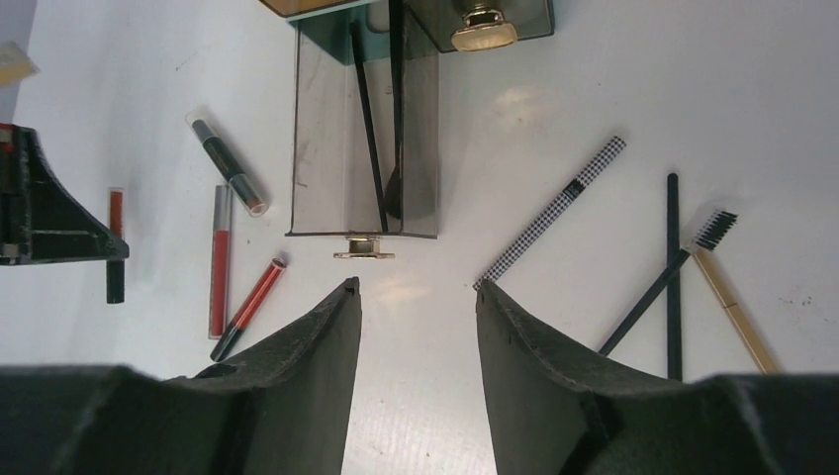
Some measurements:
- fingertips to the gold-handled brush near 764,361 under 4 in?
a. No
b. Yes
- a
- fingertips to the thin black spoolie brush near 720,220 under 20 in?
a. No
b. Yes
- b
